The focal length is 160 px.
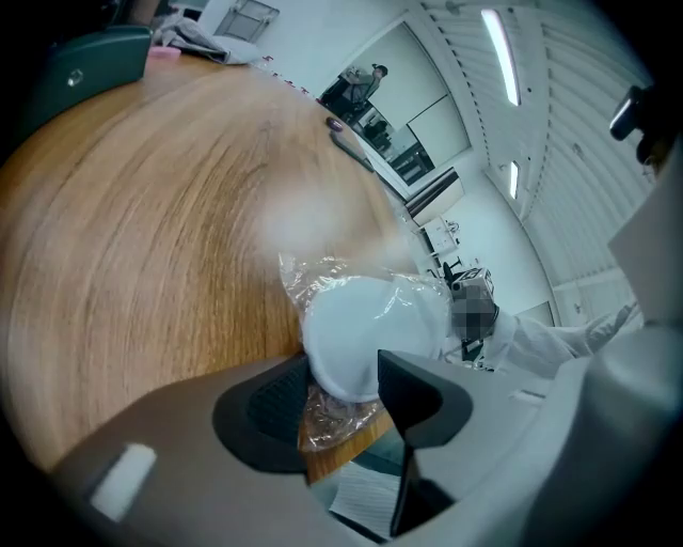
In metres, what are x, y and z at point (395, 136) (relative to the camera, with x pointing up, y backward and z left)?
(3.162, -2.942, -1.223)

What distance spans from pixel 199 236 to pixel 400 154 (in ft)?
15.519

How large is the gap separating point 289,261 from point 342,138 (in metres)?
0.445

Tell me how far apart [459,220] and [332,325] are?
516.7 cm

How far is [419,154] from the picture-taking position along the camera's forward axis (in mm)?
3386

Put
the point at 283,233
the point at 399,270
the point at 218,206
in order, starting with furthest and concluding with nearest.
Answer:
the point at 399,270 → the point at 283,233 → the point at 218,206

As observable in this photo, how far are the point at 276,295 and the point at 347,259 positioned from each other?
9.5 centimetres

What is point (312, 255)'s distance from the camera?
0.478 ft

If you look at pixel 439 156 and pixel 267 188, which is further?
pixel 439 156

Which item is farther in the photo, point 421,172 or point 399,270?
point 421,172

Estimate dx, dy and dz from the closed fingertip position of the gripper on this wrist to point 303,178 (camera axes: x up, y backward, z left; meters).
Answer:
(0.175, -0.076, 0.057)

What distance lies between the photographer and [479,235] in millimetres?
3429

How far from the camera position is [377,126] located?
2.722 m

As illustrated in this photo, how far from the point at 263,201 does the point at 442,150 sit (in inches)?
205.00

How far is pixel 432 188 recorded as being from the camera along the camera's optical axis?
12.626 feet

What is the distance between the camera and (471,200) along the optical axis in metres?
3.658

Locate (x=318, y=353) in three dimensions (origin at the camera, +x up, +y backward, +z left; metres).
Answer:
(-0.050, -0.094, 0.015)

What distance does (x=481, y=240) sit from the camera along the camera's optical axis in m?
3.376

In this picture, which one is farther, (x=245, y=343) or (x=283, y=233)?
(x=283, y=233)

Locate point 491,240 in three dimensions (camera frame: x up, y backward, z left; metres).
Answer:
(0.842, -3.223, -3.830)

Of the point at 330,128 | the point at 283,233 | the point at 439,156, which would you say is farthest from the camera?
the point at 439,156

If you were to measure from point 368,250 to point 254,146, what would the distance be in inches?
7.81

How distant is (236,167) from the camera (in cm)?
12.1

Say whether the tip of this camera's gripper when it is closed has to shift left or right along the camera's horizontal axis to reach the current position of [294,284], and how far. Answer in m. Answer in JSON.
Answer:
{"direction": "left", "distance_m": 0.045}

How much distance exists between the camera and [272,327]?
0.096m

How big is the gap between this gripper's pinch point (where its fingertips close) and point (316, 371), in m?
0.032

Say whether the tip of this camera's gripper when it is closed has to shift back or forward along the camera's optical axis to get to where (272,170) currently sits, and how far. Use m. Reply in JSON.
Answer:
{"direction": "forward", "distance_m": 0.043}
